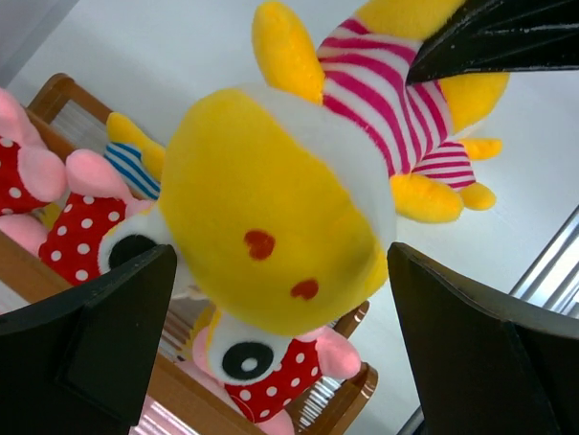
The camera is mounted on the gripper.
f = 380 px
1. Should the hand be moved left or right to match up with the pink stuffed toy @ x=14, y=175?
Left
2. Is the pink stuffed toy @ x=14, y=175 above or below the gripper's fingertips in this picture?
Above
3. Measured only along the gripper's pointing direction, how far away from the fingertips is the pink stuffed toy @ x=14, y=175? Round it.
About 12cm
